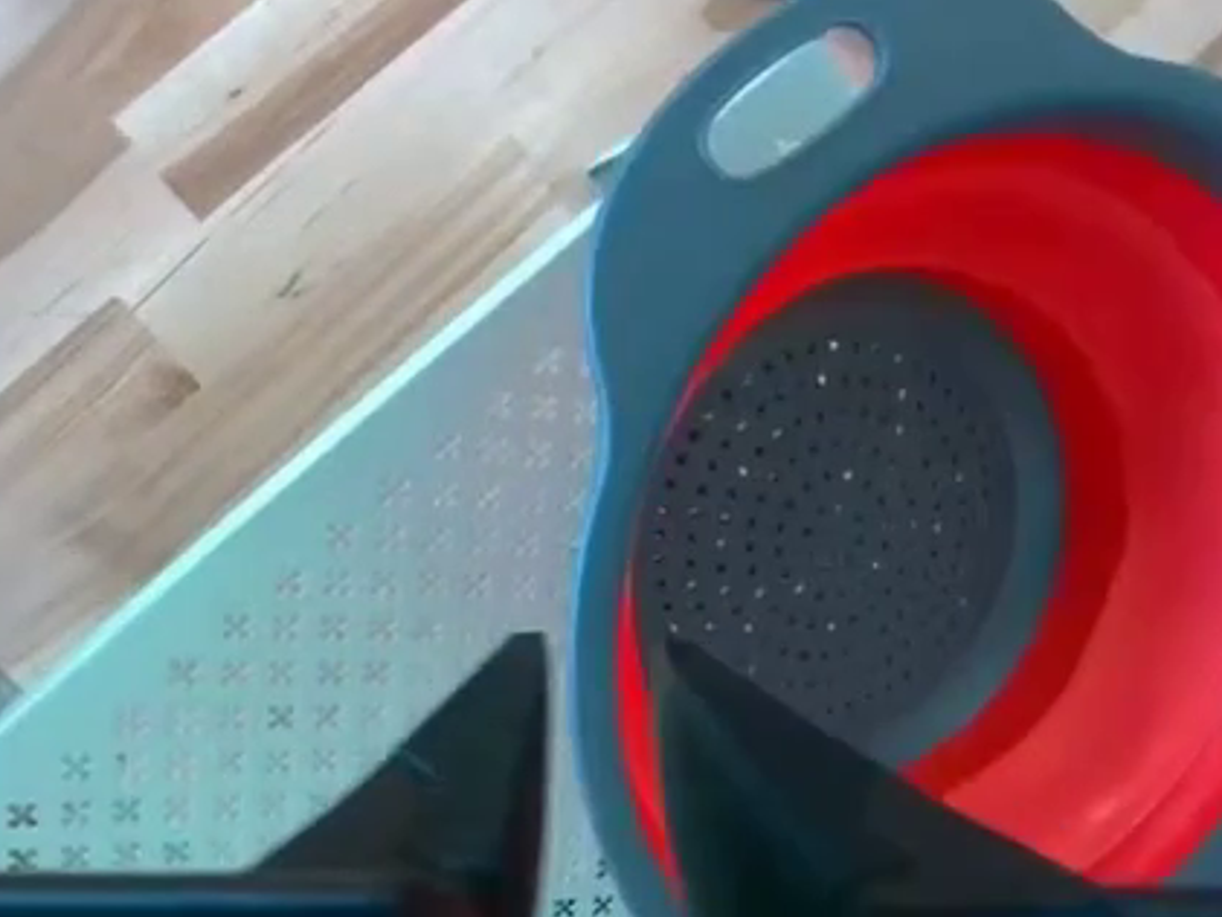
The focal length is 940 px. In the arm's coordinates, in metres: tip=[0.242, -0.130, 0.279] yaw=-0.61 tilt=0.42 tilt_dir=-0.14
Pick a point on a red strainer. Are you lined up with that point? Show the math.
Red strainer: at (997, 547)
Going straight down, the gripper lands at: (362, 528)
Gap right in the picture: about 0.178 m
Gap up in the picture: about -0.014 m
Picture right, in the arm's axes = (cos(yaw), sin(yaw)) = (cos(-0.61), sin(-0.61)) = (0.820, -0.573)
Picture up, in the arm's axes = (-sin(yaw), cos(yaw)) = (0.573, 0.820)
Move = gap right * picture right + gap up * picture up = 0.178 * (0.820, -0.573) + (-0.014) * (0.573, 0.820) = (0.138, -0.113) m
New position = tip + move = (0.242, -0.130) + (0.138, -0.113) = (0.380, -0.243) m
Length of the move = sqrt(0.138^2 + (-0.113)^2) = 0.178 m
Lined up (within 0.02 m)? 0.178 >= 0.02, so no
